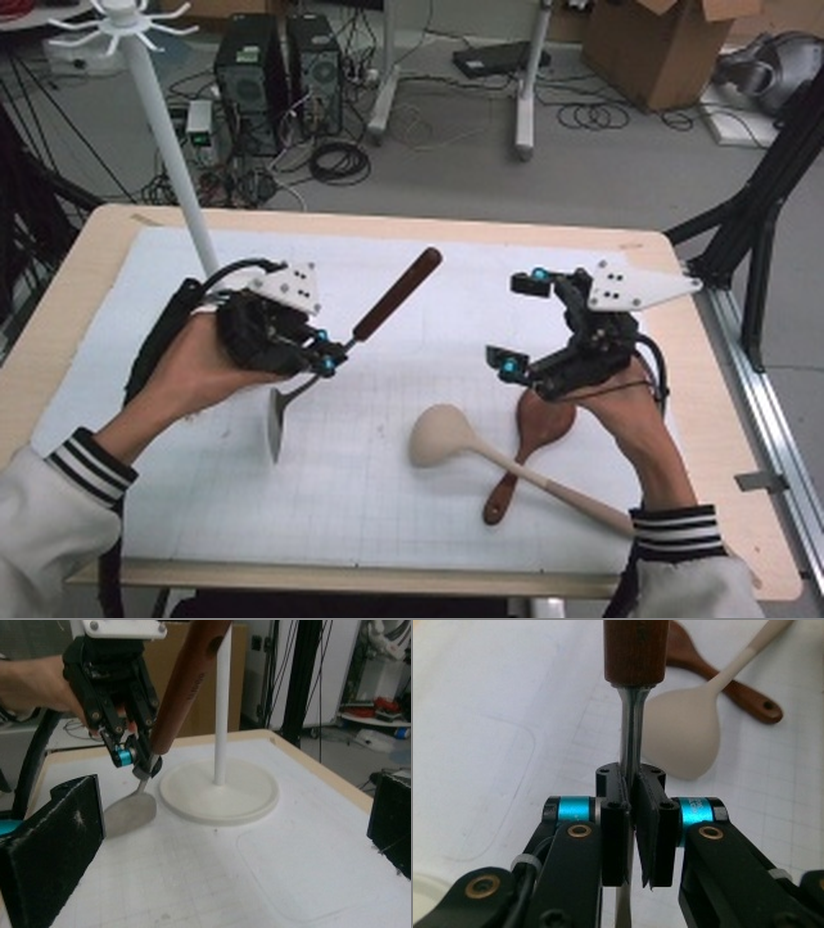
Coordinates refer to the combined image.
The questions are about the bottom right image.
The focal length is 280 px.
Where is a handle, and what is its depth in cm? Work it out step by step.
Pixel: (637, 652)
Endpoints: (605, 653), (665, 653)
Size in the image = 665 − 605 = 60 px
Actual size ≈ 1.8 cm
Depth = focal length × actual size ÷ size in the image = 280 × 1.8 ÷ 60 = 8.4 cm
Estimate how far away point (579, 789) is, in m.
0.263
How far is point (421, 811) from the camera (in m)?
0.260
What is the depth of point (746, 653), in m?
0.288
